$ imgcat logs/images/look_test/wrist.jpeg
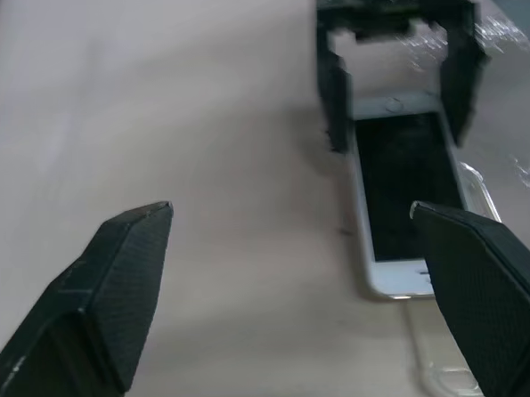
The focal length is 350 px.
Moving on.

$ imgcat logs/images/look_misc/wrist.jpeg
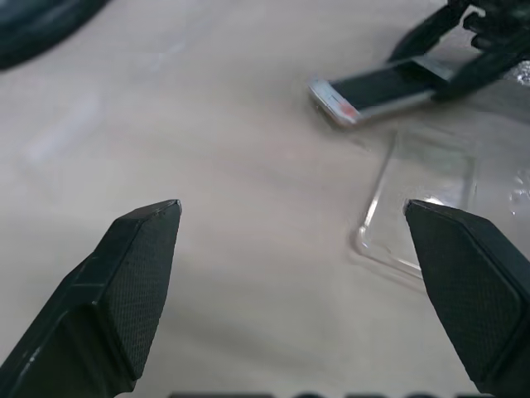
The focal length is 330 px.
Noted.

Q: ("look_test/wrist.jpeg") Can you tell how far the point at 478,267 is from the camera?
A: Around 7.2 centimetres
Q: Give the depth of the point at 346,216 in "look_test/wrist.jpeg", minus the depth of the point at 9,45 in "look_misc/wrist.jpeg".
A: -7.0 centimetres
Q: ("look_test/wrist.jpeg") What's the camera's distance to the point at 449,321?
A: Around 8.4 centimetres
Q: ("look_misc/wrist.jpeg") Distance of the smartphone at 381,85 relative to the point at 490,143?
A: Around 9.1 centimetres
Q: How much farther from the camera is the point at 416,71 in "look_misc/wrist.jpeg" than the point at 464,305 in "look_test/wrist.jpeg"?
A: 19.4 centimetres
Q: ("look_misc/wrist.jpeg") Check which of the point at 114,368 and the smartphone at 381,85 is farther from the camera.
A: The smartphone at 381,85
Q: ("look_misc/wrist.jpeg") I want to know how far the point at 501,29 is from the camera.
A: Around 24.3 centimetres
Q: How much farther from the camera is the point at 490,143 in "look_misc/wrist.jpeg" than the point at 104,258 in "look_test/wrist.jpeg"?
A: 16.8 centimetres
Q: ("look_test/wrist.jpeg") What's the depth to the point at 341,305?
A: Around 17.5 centimetres
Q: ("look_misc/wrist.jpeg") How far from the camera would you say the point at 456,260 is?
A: Around 7.4 centimetres
